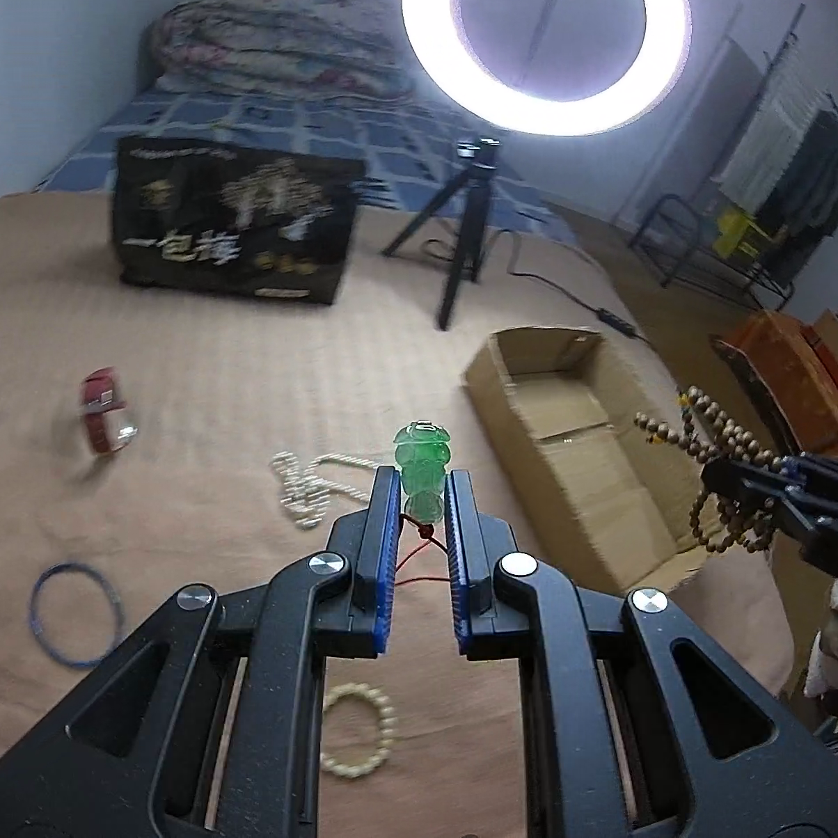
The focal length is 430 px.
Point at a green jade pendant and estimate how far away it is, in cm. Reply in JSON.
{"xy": [423, 453], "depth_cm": 11.9}
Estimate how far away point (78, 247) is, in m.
0.352
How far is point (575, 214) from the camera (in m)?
1.983
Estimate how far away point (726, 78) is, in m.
1.411
